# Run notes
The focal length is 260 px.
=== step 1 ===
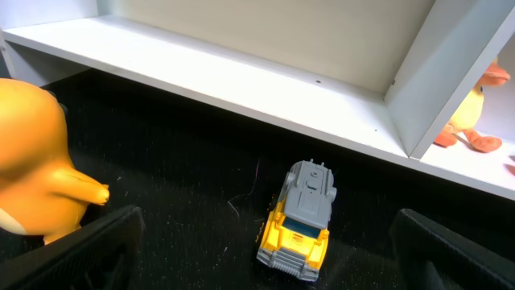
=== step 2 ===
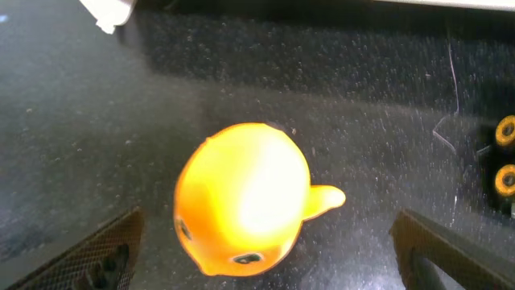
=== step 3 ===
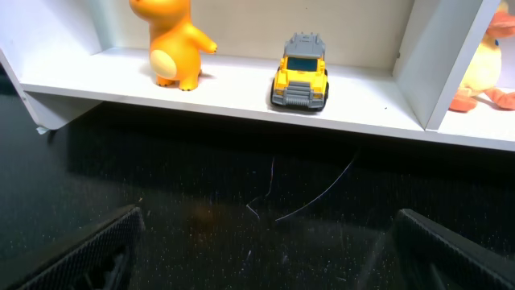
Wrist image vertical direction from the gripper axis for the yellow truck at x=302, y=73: up
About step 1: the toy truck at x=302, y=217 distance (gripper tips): 13.7 cm
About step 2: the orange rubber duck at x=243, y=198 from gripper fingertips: 1.6 cm
